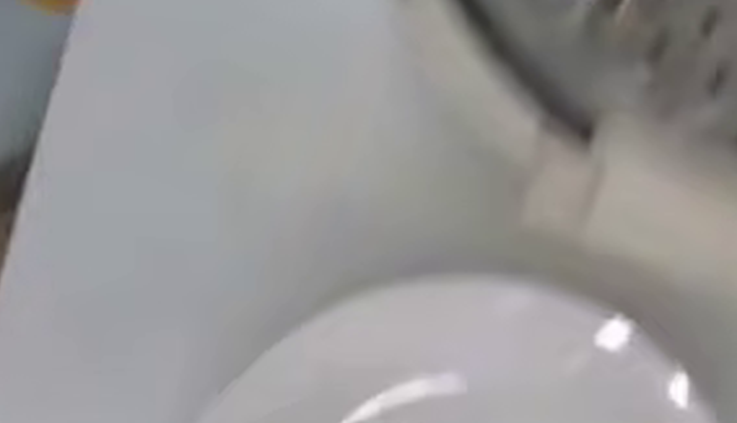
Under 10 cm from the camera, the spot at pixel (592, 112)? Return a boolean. False
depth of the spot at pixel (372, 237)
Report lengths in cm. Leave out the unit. 45.4
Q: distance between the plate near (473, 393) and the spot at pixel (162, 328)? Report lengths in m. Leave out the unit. 0.157
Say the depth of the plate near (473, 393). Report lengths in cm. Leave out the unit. 44.4
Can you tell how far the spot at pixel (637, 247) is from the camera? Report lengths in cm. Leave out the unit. 26.7
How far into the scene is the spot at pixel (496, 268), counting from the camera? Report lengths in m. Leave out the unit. 0.456
